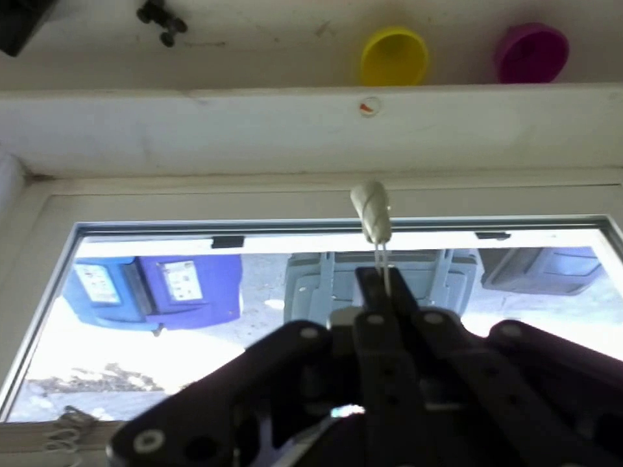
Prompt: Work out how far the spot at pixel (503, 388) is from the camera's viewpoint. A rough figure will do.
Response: The spot at pixel (503, 388) sits about 9 cm away.

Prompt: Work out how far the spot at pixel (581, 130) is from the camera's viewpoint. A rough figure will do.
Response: The spot at pixel (581, 130) sits about 43 cm away.

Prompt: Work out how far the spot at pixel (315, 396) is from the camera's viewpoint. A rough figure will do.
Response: The spot at pixel (315, 396) sits about 12 cm away.

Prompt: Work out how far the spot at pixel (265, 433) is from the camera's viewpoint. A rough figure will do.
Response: The spot at pixel (265, 433) sits about 11 cm away.

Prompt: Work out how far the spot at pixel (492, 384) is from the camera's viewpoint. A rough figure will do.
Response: The spot at pixel (492, 384) sits about 9 cm away.

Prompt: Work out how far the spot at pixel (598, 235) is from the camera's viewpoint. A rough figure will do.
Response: The spot at pixel (598, 235) sits about 43 cm away.

